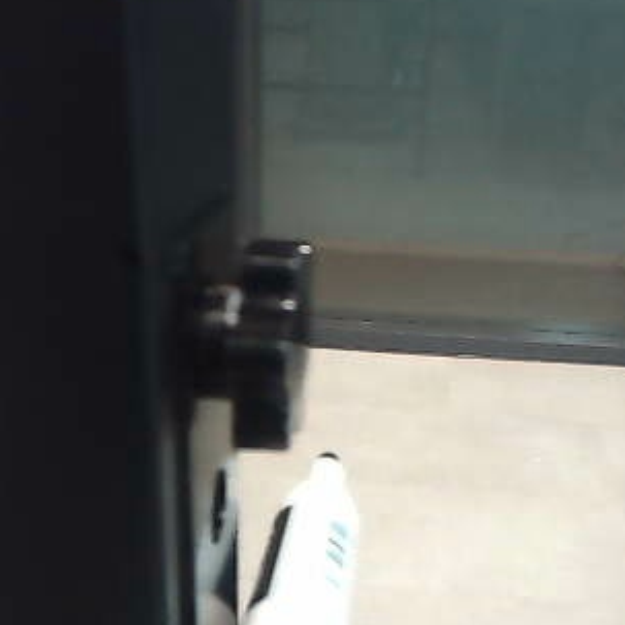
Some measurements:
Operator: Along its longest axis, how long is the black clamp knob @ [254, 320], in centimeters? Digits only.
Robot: 2.0
